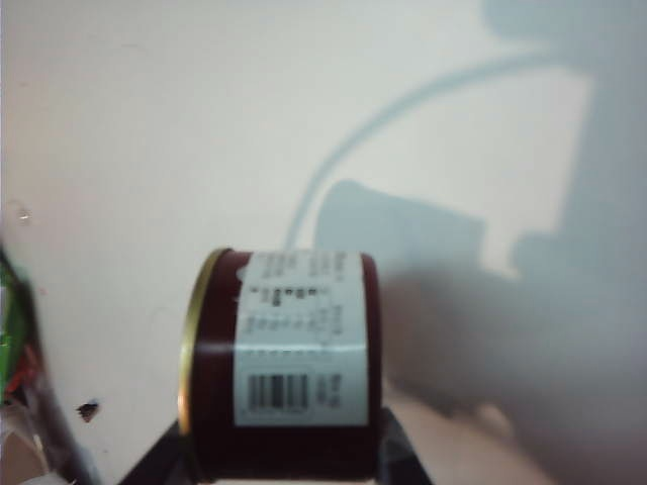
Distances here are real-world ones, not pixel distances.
What distance separates point (195,131) from point (267,277)? A rough figure will do.
Around 5 inches.
Between point (267,277) and point (195,131), which is at greater depth?
Point (195,131).
How much extra distance from the camera does point (8,224) have compared with point (327,136)? A rough figure will do.
Around 13 inches.
Which is farther from the spot the photo was taken from, point (45,259) or point (298,168)?
Point (45,259).
what is distance between point (216,453) and point (45,259)
A rough figure will do.
Around 15 inches.
